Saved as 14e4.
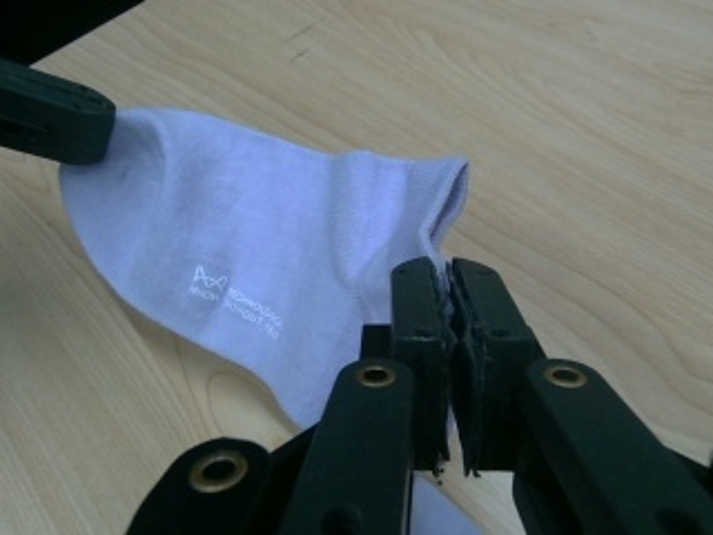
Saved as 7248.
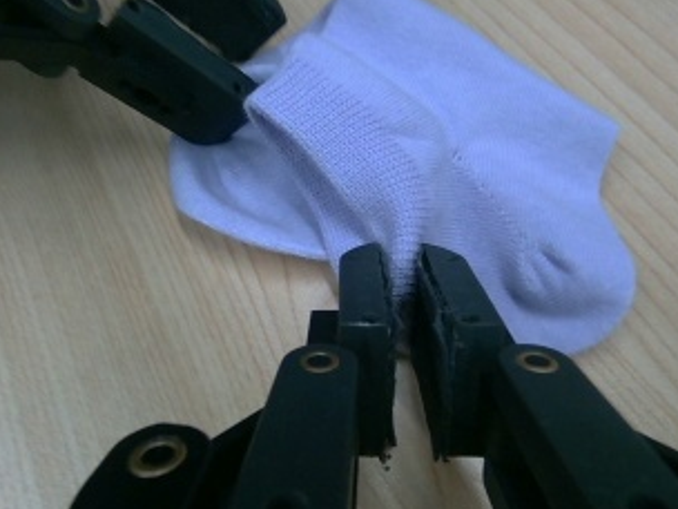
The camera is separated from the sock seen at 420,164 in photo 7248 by 90 mm.
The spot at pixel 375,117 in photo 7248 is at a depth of 92 mm.
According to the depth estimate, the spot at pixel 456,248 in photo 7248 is 96 mm from the camera.
